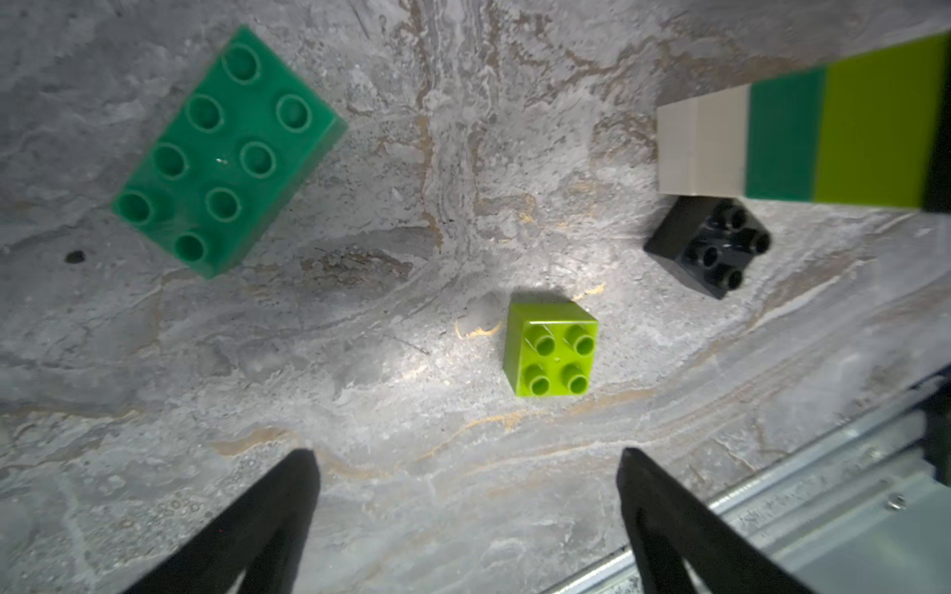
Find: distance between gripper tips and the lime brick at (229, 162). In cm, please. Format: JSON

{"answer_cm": 10.8}

